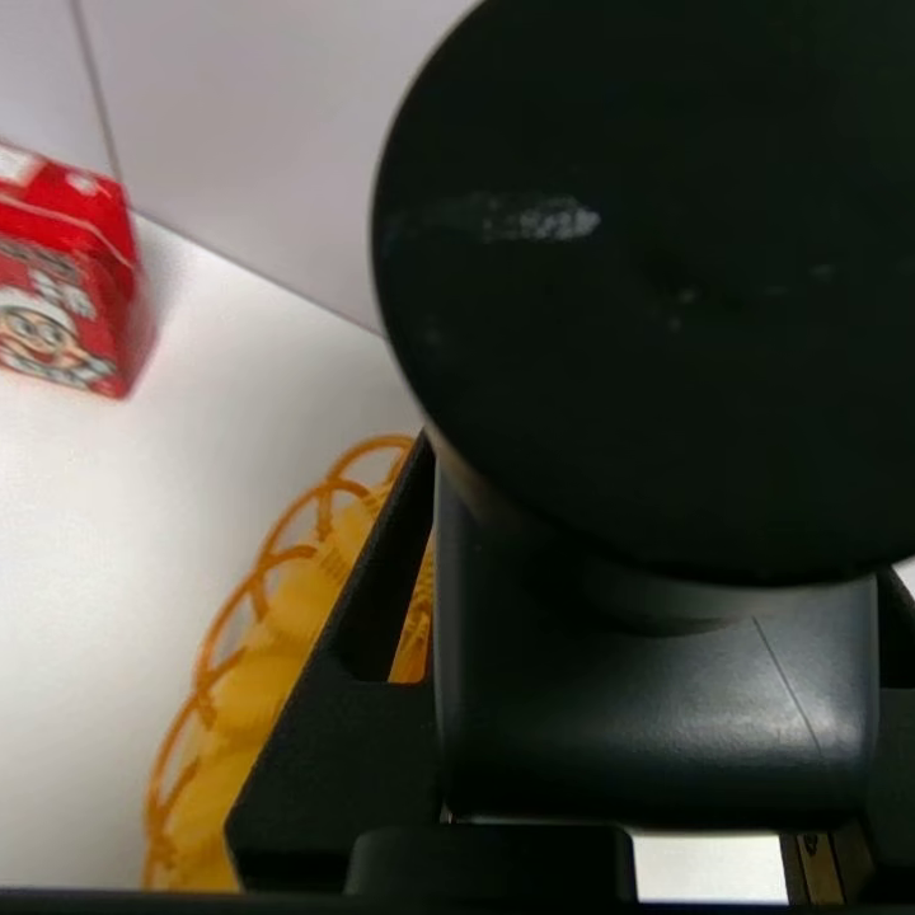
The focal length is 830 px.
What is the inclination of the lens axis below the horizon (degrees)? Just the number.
63
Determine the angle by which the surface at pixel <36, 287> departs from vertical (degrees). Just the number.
2
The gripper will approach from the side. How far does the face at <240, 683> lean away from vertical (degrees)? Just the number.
64
